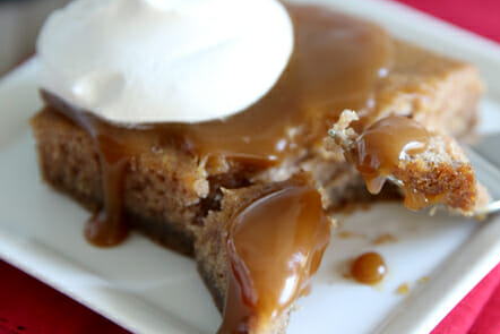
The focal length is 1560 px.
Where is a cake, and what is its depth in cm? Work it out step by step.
Position in the image: (273, 168)
Edge pixels: (86, 225), (476, 103)
Apparent size = sqrt((476 - 86)^2 + (225 - 103)^2) = 409 px
Actual size ≈ 10.0 cm
Depth = focal length * actual size / apparent size = 1560 * 10.0 / 409 = 38.1 cm
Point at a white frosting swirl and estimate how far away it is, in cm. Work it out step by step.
Position in the image: (166, 39)
Edge pixels: (37, 50), (291, 25)
Apparent size = sqrt((291 - 37)^2 + (50 - 25)^2) = 255 px
Actual size ≈ 6.3 cm
Depth = focal length * actual size / apparent size = 1560 * 6.3 / 255 = 38.5 cm
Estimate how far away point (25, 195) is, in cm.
40.6
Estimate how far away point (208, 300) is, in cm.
37.5
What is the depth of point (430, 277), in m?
0.38
